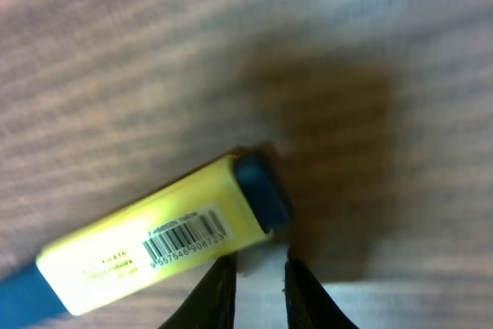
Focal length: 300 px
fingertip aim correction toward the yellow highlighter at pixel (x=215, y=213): Left by 0.013 m and up by 0.022 m
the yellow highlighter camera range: 0.086 m
